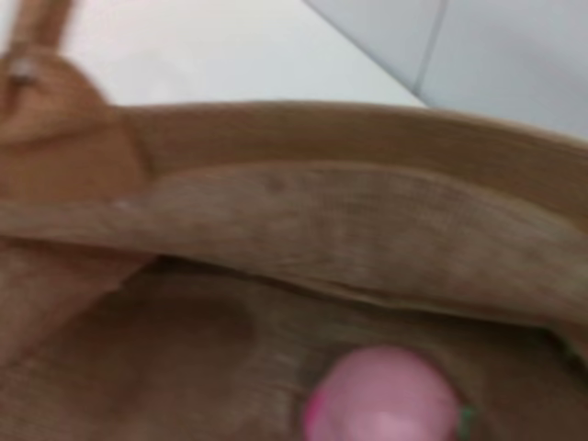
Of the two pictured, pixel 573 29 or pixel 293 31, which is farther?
pixel 293 31

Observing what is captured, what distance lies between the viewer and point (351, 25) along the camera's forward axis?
0.530 metres

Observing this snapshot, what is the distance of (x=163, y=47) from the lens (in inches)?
20.69

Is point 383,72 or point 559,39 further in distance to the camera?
point 383,72

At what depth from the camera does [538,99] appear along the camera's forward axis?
0.379 m

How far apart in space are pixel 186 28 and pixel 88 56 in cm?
9.8

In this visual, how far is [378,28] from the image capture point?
0.498 m

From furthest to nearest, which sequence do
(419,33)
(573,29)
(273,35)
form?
1. (273,35)
2. (419,33)
3. (573,29)

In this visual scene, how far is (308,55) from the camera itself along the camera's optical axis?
0.535m

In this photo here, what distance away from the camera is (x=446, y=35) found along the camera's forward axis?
0.429 metres

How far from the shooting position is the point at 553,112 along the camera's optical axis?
37.2 cm

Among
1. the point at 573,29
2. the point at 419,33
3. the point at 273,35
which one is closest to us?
the point at 573,29

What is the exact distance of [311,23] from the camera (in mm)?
571

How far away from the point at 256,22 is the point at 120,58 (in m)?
0.142

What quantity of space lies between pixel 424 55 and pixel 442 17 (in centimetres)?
3.8

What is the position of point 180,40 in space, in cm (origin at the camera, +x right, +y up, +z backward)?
(-11.4, 17.3, -53.4)

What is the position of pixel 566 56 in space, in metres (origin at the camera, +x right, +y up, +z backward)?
(0.165, 0.103, -0.349)

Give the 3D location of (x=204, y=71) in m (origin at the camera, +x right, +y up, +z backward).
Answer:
(-0.087, 0.137, -0.507)

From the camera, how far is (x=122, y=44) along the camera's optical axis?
1.720ft

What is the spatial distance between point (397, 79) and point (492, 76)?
0.389 feet

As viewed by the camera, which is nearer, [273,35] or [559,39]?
[559,39]

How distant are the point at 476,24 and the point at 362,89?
0.128m

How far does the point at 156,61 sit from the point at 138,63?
0.017 metres
